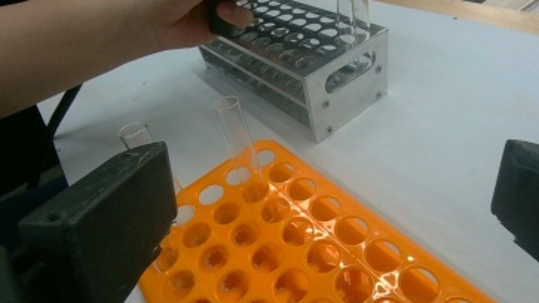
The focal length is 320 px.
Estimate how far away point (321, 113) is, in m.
0.292
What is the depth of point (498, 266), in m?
0.201
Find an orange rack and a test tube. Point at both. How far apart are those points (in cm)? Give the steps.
Orange rack: at (282, 260), depth ≈ 17.5 cm
Test tube: at (227, 110), depth ≈ 17.3 cm
Offset across the image ≈ 8.6 cm
Depth offset = 17.5 - 17.3 = 0.2 cm
Distance = sqrt(offset across the image^2 + depth offset^2) = sqrt(8.6^2 + 0.2^2) = 8.6 cm
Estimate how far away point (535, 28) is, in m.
0.427
